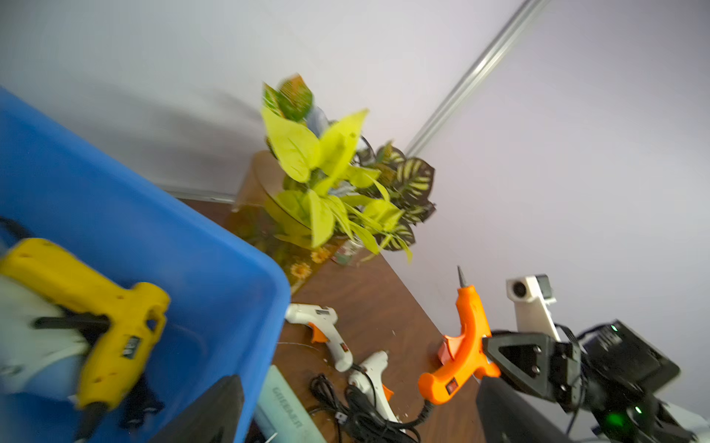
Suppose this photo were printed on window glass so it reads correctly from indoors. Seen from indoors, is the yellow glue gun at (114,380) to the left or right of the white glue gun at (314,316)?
left
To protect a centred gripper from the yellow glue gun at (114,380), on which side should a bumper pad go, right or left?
left
